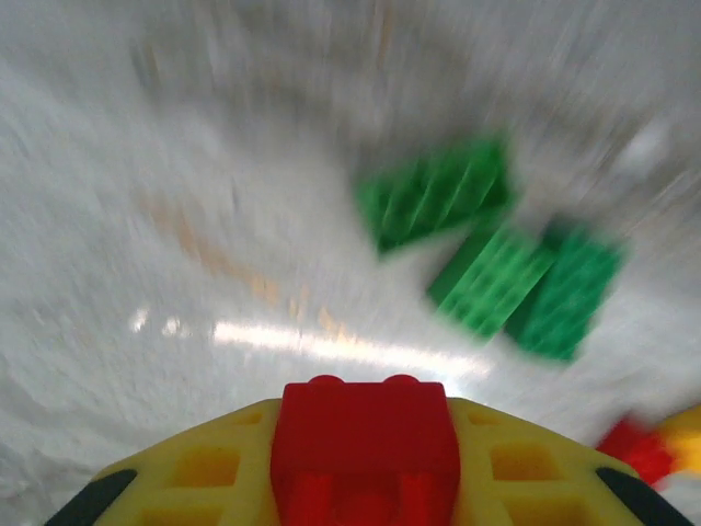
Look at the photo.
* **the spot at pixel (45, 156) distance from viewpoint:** 0.165 metres
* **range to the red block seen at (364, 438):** 0.064 metres
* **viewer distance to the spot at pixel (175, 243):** 0.182 metres
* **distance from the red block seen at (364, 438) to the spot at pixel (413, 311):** 0.147 metres
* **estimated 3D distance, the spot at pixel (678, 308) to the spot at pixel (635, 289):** 0.031 metres
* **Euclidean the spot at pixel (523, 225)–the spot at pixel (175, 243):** 0.157 metres
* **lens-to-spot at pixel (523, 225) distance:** 0.202 metres
